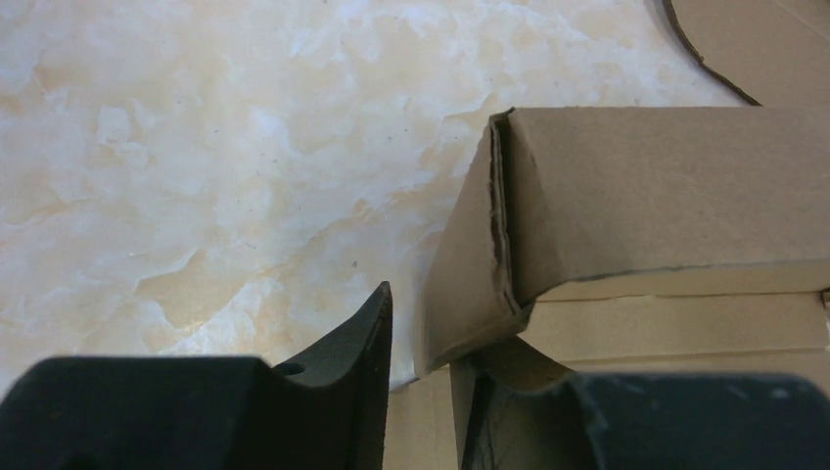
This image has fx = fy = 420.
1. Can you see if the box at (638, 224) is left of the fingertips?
no
